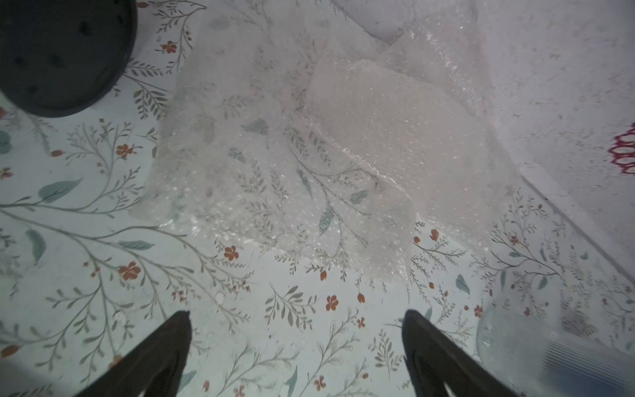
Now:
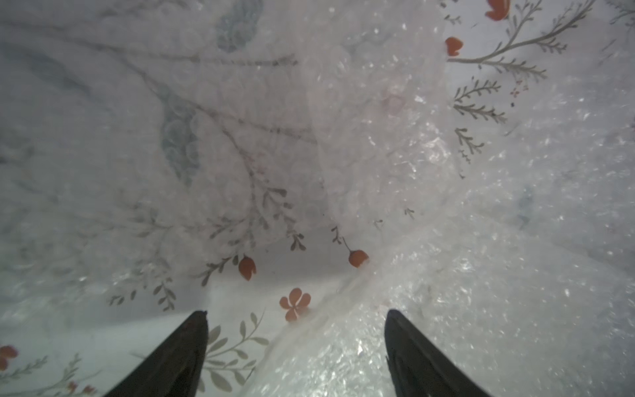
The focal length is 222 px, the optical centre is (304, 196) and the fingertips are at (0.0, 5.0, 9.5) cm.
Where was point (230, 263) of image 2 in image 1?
[322, 270]
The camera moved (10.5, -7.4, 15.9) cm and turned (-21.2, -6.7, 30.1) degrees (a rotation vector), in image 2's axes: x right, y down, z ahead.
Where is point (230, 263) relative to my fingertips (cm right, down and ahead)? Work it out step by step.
Same point in image 1: (322, 270)
Lens distortion: small
Without the rotation = (322, 270) rotated by (21.2, 6.7, -30.1) degrees = (360, 164)
Parallax in x = 360 - 230 = 130 px
Pixels from centre = 360 - 304 = 56 px
Depth = (focal length · move right - pixels from centre · move ahead) / parallax = (222 · 10.5 - 56 · 15.9) / 130 = (2331 - 890.4) / 130 = 1440.6 / 130 = 11.1 cm
Right of the camera ≈ -3.7 cm
Down from the camera ≈ 3.1 cm
Offset = (right, down, depth) - fingertips = (-3.7, 3.1, 11.1) - (0.0, 5.0, 9.5) = (-3.7, -1.9, 1.6) cm
Between the fingers? no
